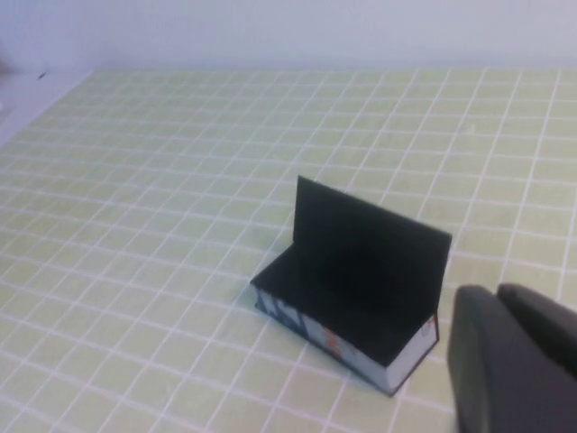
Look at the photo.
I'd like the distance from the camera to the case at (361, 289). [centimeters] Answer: 48.3 cm
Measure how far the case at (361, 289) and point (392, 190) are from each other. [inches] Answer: 7.5 in
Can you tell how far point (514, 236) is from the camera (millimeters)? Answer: 538 mm
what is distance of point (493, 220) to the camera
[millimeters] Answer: 562 mm
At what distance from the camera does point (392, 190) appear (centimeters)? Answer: 63.7 cm
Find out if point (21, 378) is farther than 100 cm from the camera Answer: Nope
